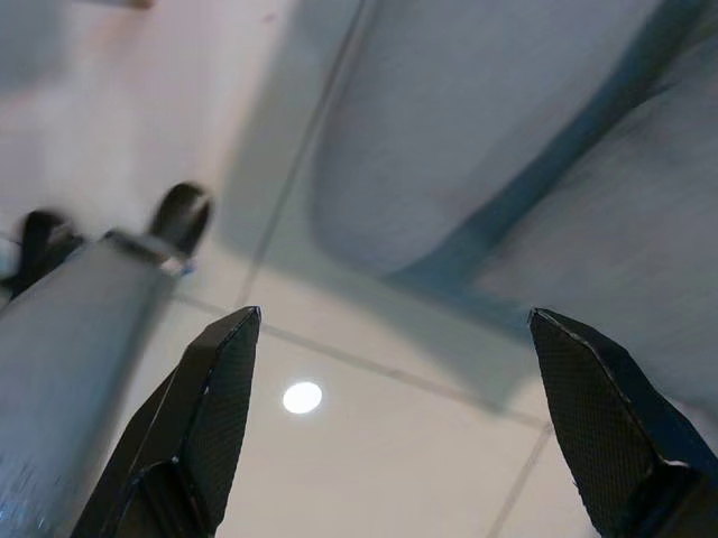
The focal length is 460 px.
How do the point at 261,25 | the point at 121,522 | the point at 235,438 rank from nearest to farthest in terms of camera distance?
the point at 121,522 → the point at 235,438 → the point at 261,25

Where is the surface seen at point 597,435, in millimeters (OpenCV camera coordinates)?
(43, 31, 82)

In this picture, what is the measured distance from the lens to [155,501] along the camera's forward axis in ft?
0.22

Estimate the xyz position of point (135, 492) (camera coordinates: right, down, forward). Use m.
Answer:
(-0.032, 0.033, 0.064)

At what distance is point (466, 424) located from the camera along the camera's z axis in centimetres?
76.7

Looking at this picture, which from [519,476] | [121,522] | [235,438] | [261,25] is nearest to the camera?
[121,522]

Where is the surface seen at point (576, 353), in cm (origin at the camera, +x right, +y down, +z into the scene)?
(4.4, 1.8, 9.2)

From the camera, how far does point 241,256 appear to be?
628 mm

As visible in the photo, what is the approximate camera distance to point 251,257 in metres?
0.63

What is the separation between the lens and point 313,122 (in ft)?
1.98

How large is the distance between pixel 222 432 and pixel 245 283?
1.873 feet

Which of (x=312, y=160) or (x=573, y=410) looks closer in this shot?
(x=573, y=410)

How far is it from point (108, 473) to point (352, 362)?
0.64 m

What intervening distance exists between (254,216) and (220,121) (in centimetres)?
13.0

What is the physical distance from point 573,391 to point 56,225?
654mm

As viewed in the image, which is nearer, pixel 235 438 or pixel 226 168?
pixel 235 438

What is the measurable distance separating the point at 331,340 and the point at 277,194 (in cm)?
22.9

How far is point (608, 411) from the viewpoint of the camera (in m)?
0.08

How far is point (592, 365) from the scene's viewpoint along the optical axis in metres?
0.09

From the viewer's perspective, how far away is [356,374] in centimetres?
70.1

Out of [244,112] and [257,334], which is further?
[244,112]

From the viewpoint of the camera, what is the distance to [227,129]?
1.936 ft

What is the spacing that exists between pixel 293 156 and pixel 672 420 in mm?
579
